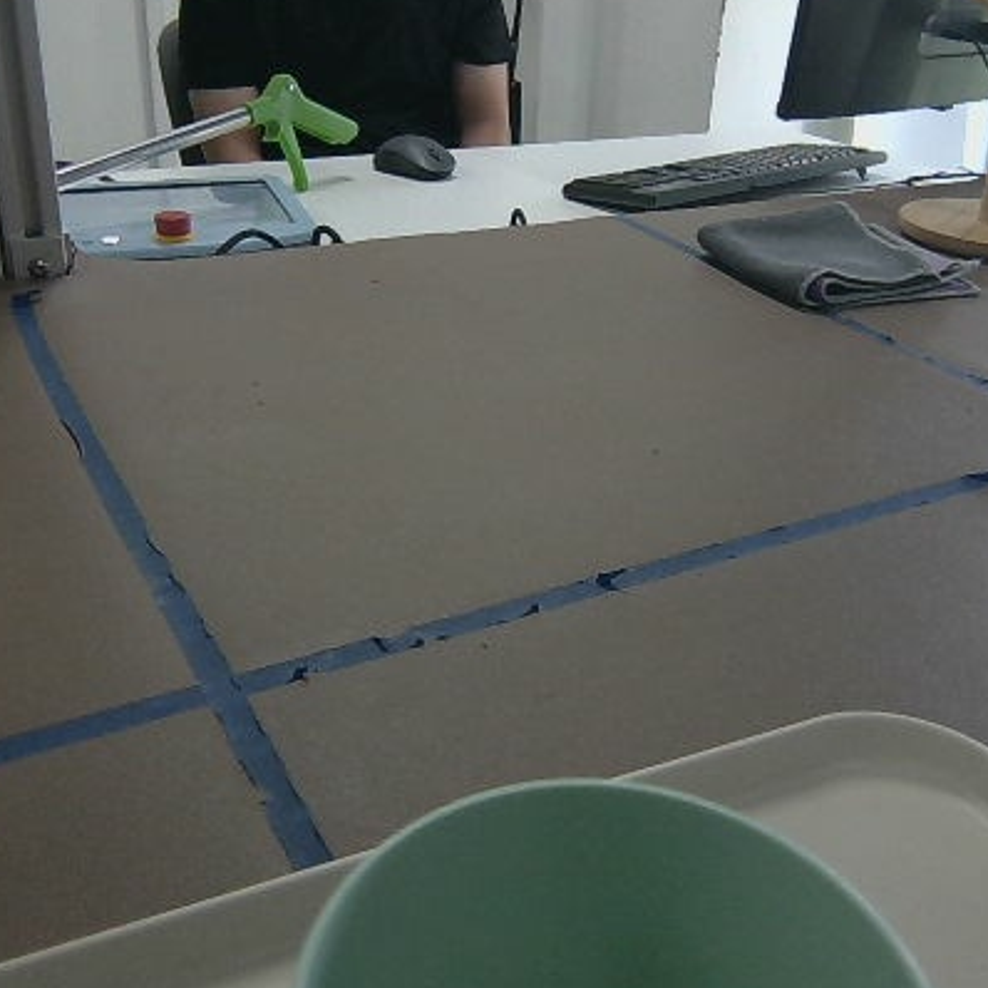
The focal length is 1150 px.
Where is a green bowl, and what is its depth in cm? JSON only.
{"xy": [537, 909], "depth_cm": 19.7}
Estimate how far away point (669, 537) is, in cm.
41.1
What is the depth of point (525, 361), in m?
0.558
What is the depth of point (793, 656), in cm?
35.1
